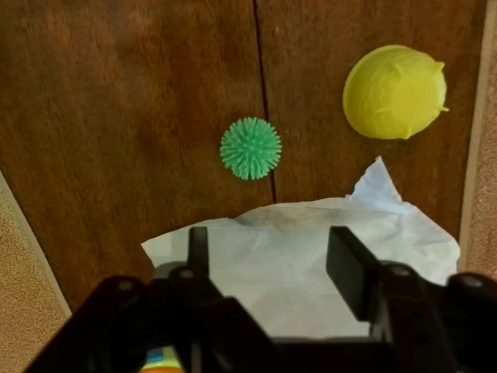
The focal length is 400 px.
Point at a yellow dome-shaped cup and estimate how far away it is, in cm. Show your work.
Pixel: (394, 91)
Edge pixels: (395, 45), (395, 138)
Apparent size = 138 - 45 = 93 px
Real size: about 5.8 cm
Distance = focal length * real size / apparent size = 400 * 5.8 / 93 = 24.9 cm
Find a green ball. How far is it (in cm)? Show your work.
Pixel: (250, 143)
Edge pixels: (229, 169), (272, 126)
Apparent size = sqrt((272 - 229)^2 + (169 - 126)^2) = 61 px
Real size: about 4.0 cm
Distance = focal length * real size / apparent size = 400 * 4.0 / 61 = 26.2 cm
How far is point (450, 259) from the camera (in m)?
0.265
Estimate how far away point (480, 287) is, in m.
0.114
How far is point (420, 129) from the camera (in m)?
0.245
